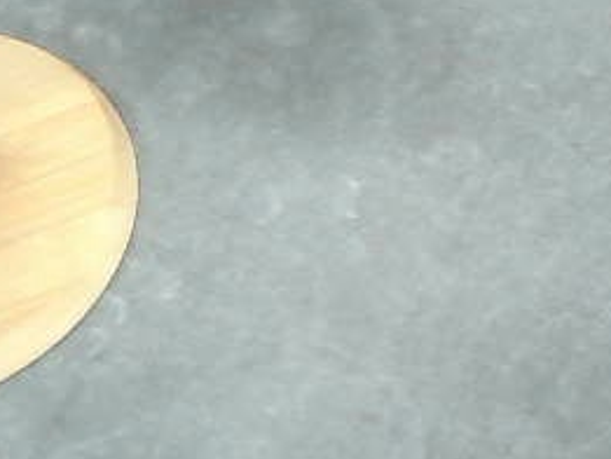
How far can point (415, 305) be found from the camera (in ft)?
1.12

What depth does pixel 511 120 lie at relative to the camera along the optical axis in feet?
1.24

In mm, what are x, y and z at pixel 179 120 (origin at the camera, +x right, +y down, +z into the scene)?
(-45, -39, 394)

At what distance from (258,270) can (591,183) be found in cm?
11.7

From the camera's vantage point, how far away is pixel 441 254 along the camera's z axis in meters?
0.35

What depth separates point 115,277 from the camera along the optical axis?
361mm

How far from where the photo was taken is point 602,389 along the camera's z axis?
1.040ft

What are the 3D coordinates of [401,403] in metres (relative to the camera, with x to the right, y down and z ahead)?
(0.029, 0.054, 0.323)

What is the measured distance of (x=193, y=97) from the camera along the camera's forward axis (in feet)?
1.31

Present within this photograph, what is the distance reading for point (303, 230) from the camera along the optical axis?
1.188ft

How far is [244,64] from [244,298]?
0.10m

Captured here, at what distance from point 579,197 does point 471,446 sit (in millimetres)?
98

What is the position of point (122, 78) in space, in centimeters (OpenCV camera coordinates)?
(-6.7, -5.5, 40.8)

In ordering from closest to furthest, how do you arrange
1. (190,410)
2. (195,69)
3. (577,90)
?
(190,410)
(577,90)
(195,69)

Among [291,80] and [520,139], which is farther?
[291,80]

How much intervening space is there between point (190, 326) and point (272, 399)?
0.04 metres

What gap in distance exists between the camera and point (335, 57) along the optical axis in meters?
0.40

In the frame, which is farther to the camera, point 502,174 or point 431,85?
point 431,85

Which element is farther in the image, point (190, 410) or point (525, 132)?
point (525, 132)

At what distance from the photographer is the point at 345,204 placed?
366mm

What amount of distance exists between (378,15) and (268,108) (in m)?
0.06

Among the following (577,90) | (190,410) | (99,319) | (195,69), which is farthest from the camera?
(195,69)

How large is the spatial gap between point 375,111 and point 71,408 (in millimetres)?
148
